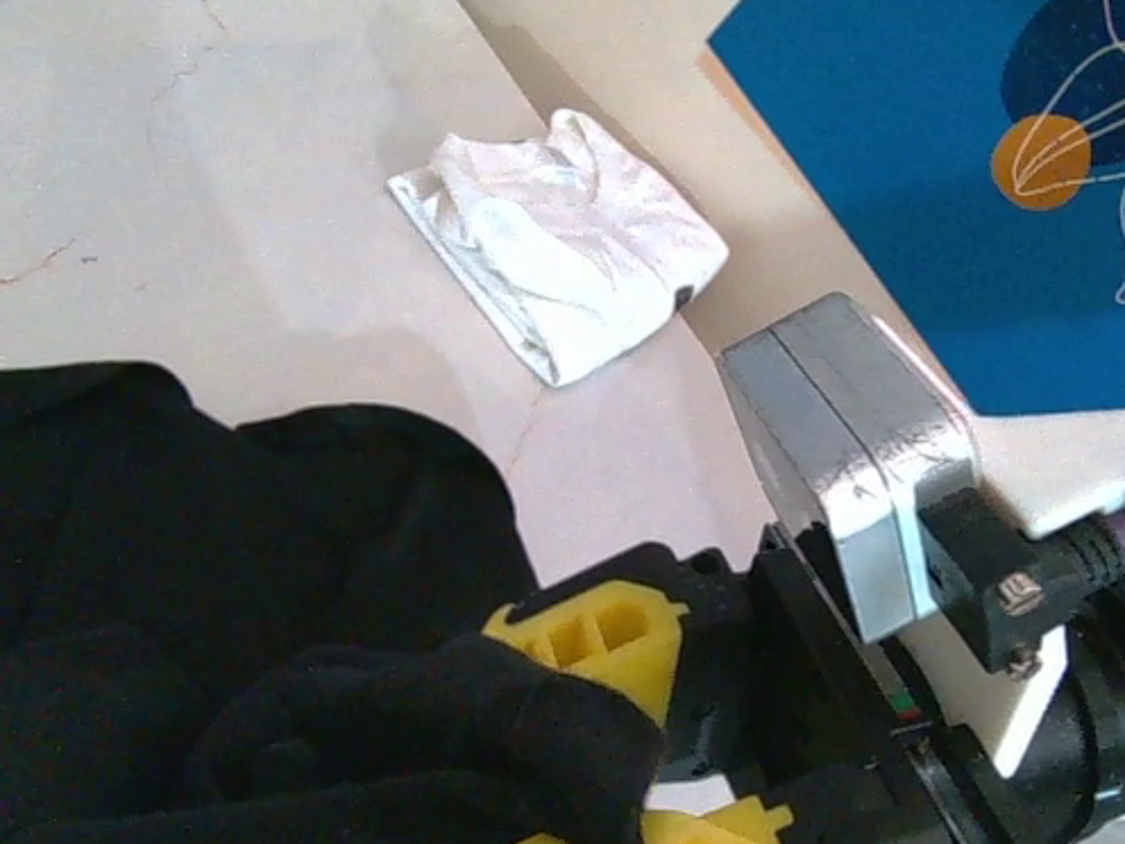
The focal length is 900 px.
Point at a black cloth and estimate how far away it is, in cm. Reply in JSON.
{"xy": [191, 625], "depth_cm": 34.3}
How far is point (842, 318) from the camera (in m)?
0.134
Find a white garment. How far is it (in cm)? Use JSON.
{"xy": [568, 239], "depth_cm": 55.5}
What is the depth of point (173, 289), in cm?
43.6
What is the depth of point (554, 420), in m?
0.567
